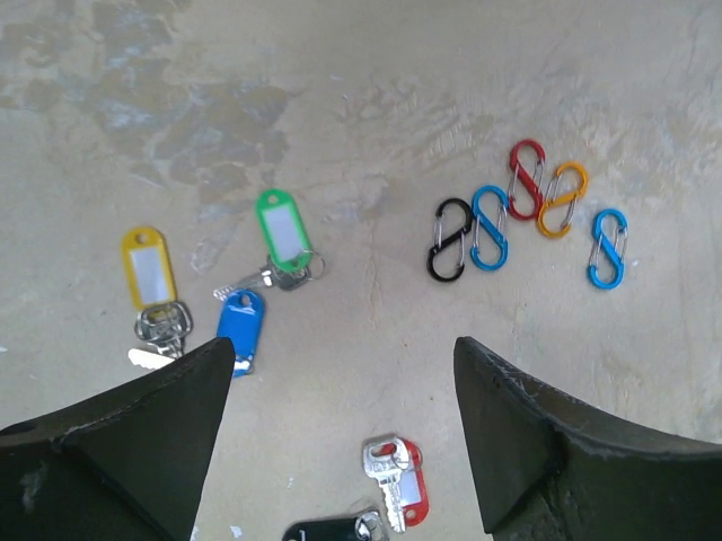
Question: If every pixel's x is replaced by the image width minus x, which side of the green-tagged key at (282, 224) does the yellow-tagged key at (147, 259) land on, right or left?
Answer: Right.

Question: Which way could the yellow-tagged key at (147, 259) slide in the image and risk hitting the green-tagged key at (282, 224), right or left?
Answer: Right.

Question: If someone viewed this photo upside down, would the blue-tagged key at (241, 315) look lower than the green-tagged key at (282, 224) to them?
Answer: No.

